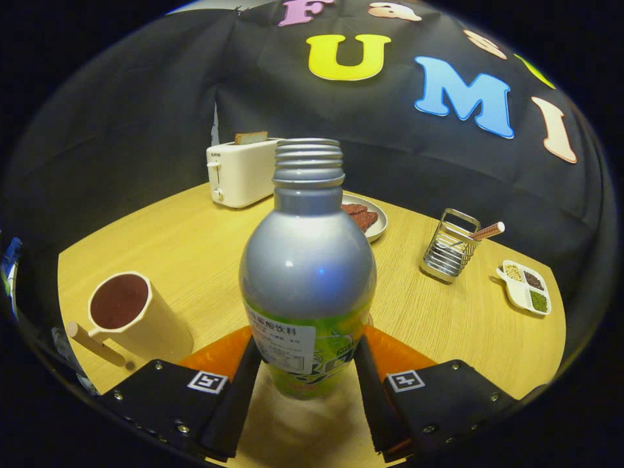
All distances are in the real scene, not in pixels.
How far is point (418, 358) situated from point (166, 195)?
1.053 m

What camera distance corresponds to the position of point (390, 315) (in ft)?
0.753

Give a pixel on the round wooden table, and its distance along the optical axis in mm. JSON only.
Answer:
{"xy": [474, 338], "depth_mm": 179}

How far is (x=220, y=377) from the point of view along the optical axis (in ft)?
0.214

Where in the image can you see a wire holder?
(449, 247)

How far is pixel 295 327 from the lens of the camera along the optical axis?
0.077m

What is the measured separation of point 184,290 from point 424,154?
66.3 cm

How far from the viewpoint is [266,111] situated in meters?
0.707

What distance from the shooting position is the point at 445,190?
0.511 m

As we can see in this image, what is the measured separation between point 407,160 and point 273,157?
0.376 m

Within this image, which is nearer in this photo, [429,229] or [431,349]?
[431,349]

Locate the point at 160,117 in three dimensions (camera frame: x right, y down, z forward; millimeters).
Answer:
(-641, -585, 593)

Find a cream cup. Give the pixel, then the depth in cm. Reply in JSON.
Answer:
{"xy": [139, 321], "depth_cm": 11.1}

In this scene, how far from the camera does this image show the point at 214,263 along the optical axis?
0.318 meters

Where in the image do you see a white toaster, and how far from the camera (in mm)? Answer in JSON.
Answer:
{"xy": [239, 173], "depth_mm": 439}

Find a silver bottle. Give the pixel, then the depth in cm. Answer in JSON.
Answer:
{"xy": [308, 260], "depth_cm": 7.4}

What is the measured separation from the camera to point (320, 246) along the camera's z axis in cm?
7.6

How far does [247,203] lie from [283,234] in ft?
1.420

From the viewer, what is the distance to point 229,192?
450 mm

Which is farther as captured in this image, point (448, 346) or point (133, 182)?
point (133, 182)

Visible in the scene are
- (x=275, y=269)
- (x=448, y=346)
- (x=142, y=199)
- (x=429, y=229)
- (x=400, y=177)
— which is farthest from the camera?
(x=142, y=199)

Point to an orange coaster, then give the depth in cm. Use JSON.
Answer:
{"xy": [217, 357], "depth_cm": 8.9}

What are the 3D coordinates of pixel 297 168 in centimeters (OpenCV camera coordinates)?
(-0.5, -2.8, 7.5)
